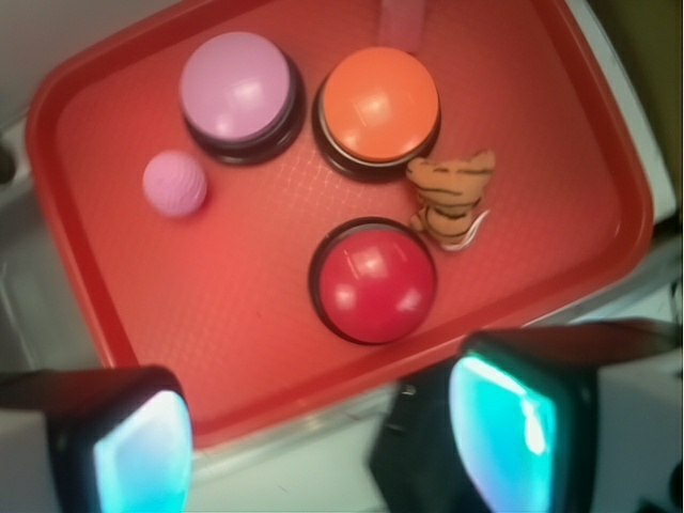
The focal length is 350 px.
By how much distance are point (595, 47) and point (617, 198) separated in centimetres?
12.0

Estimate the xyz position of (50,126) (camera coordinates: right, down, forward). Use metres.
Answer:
(-0.208, -0.103, 0.250)

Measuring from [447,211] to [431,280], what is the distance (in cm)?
4.6

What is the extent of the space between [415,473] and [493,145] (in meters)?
0.232

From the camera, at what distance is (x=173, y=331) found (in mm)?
253

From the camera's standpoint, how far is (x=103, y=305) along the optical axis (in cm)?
24.6

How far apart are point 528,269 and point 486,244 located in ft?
0.118

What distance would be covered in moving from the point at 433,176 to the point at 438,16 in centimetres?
13.6

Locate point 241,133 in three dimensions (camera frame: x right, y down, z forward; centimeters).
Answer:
(-5.2, -7.9, 21.5)

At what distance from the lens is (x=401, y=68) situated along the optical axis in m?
0.207

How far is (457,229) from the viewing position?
222mm

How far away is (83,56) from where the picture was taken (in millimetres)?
241

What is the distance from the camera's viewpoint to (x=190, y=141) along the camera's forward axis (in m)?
0.252

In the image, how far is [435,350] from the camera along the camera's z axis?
0.785 feet

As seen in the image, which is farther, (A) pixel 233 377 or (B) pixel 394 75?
(A) pixel 233 377

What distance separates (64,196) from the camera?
0.248 metres

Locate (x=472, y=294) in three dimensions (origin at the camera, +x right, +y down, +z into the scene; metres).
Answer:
(0.105, 0.023, 0.249)

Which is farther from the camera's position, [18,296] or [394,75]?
[18,296]

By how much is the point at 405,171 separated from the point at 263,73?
0.108m

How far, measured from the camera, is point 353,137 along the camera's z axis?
21.1 centimetres
